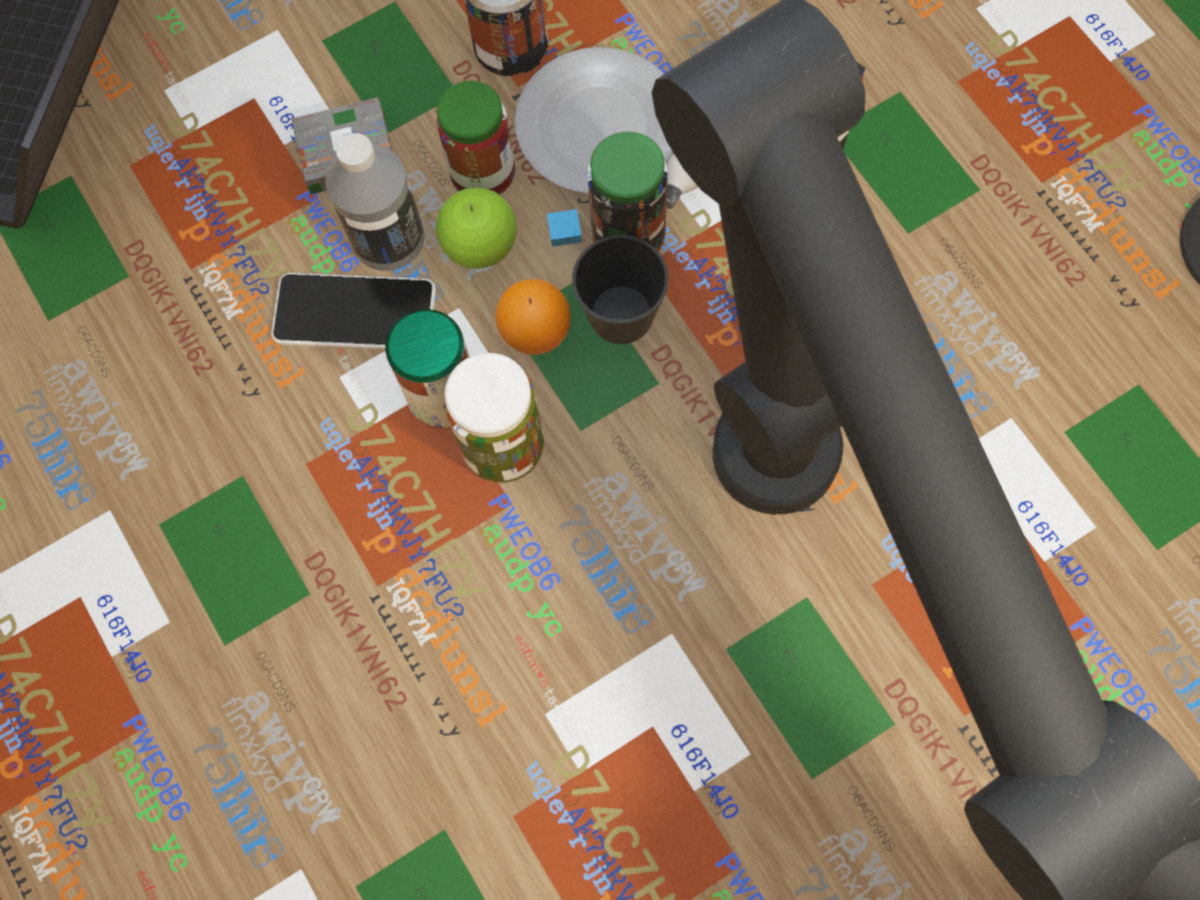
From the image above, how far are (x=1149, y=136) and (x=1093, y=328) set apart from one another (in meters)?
0.21

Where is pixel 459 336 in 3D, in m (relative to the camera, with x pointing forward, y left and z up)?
(1.131, 0.116, 0.094)

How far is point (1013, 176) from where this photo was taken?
4.257ft

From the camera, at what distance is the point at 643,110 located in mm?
1325

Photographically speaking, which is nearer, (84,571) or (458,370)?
(458,370)

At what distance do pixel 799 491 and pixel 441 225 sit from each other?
40.0cm

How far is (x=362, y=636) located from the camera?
117.8 centimetres

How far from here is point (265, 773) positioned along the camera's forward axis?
1.14 meters

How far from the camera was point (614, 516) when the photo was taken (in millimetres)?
1204

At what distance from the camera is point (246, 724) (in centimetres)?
115.7

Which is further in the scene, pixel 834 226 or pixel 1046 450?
pixel 1046 450

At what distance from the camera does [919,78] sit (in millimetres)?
1333

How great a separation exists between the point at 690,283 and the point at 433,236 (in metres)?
0.25

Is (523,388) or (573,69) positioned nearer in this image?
(523,388)

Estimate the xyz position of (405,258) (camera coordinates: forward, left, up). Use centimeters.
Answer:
(127.4, 18.1, 17.8)

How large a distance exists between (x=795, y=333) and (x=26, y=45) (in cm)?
87.7

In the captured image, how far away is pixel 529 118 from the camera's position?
1.31 meters

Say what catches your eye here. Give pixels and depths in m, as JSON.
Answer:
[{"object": "plate", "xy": [585, 110], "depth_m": 1.328}]
